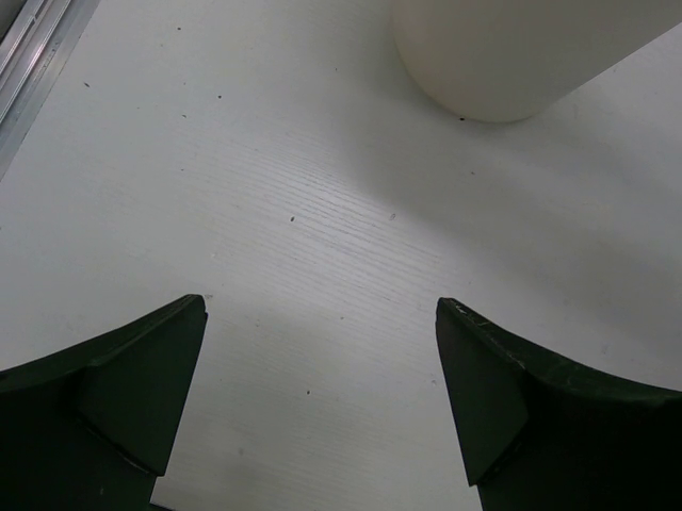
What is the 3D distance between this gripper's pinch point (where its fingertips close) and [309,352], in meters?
0.149

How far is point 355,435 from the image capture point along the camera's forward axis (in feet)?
0.943

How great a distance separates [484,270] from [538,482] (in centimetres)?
25.5

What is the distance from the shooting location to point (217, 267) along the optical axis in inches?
11.33

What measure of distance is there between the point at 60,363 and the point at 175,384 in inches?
1.72

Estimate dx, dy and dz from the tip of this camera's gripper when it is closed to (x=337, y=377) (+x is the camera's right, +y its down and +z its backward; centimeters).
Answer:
(0.8, 6.5, -14.1)

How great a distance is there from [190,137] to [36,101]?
106mm

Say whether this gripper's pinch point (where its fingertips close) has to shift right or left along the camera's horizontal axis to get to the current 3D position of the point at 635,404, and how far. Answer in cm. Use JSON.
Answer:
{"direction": "right", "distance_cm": 4.2}

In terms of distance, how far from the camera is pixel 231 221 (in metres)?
0.293

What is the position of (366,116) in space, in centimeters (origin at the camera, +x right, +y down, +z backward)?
(2.5, -10.9, -31.8)

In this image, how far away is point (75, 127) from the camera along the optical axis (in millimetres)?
285

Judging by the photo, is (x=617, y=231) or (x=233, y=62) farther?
(x=617, y=231)

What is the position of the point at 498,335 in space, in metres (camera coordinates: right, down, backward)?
(0.041, 0.019, -0.104)

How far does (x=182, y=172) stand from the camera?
0.292m

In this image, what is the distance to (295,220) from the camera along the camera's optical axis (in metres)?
0.300

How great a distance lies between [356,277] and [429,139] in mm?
123

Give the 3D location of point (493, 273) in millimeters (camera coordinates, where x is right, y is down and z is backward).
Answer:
(123, 10, -318)

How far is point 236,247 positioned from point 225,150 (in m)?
0.071

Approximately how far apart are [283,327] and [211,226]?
8.6 centimetres

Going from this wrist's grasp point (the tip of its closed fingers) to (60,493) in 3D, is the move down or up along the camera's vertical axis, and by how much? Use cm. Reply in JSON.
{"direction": "down", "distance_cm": 2.7}

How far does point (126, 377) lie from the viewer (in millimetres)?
96

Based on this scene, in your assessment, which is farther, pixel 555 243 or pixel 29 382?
pixel 555 243

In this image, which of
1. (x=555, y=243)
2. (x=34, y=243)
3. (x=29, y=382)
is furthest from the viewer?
(x=555, y=243)

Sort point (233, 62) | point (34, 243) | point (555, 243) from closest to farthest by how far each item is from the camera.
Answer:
point (34, 243)
point (233, 62)
point (555, 243)

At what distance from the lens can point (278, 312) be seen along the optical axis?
290 millimetres

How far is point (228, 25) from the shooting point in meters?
0.311

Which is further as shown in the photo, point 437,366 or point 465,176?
point 465,176
